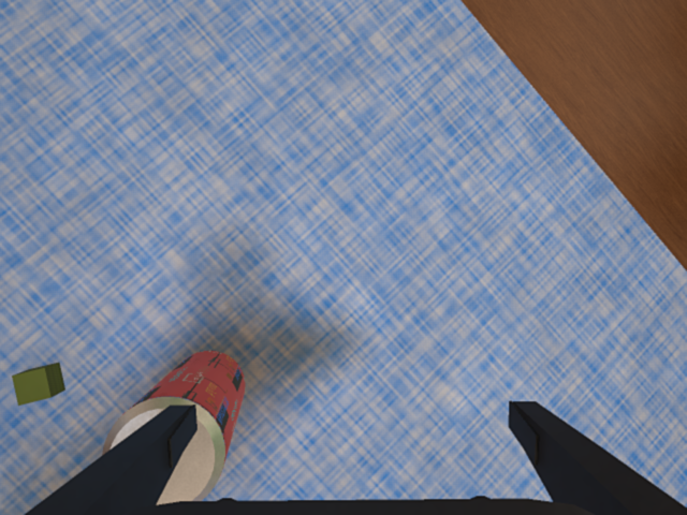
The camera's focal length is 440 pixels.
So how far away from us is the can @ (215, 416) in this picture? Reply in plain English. 205 millimetres.
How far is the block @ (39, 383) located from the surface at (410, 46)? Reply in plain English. 369 millimetres or so.
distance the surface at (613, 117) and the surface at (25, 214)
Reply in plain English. Roughly 1586 millimetres in a straight line.
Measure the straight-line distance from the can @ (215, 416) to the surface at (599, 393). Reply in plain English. I'd say 326 millimetres.
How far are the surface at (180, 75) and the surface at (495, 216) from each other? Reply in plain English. I get 271 millimetres.
